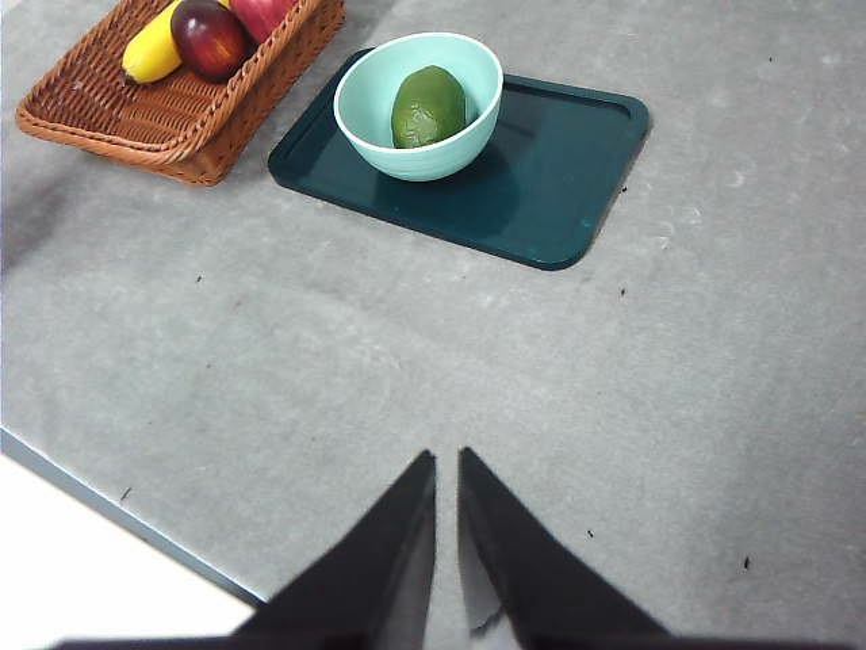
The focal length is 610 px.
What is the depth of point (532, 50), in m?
0.527
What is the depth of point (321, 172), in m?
0.487
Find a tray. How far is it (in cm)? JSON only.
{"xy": [568, 175], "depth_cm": 44.2}
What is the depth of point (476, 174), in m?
0.459
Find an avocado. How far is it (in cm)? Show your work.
Location: (428, 104)
Endpoints: (393, 108), (465, 105)
Apparent size = √((465 − 393)² + (108 − 105)²) = 72 px
True size ≈ 5.1 cm
Depth = focal length × true size ÷ apparent size = 610 × 5.1 ÷ 72 = 43.2 cm
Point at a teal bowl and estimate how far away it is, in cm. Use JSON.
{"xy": [413, 156], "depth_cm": 40.6}
